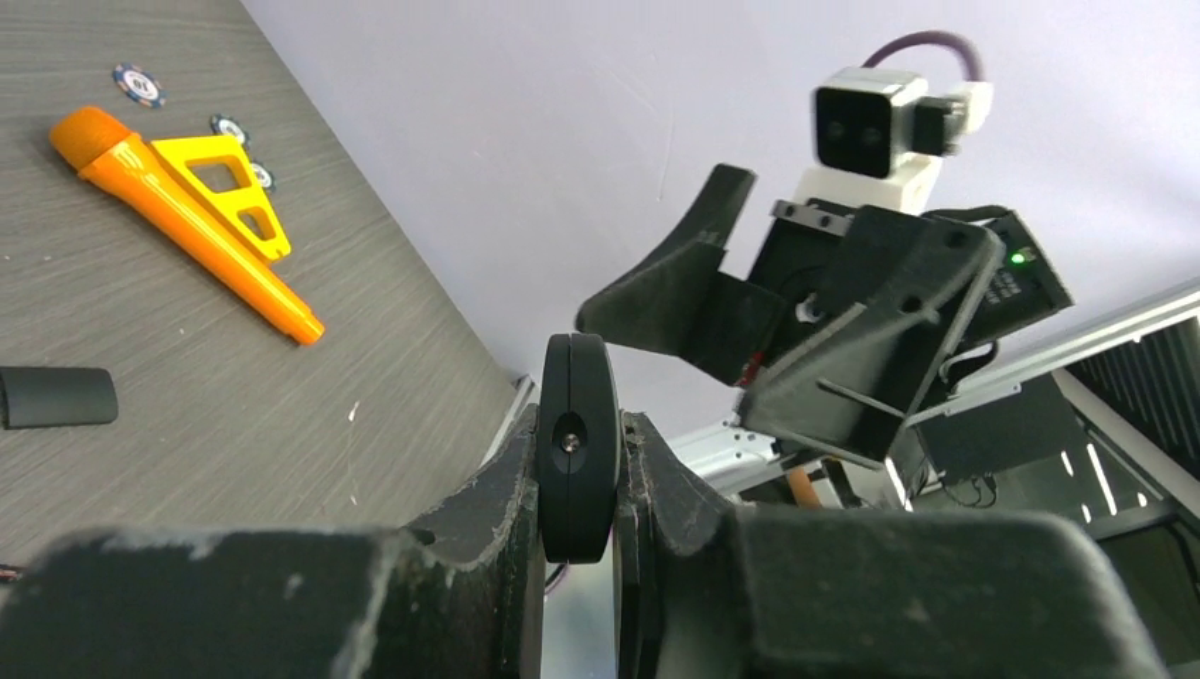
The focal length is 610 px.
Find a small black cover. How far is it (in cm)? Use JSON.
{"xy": [51, 396], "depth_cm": 36.6}
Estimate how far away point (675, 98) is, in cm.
73.9
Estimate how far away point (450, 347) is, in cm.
78.4
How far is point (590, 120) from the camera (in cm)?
76.1
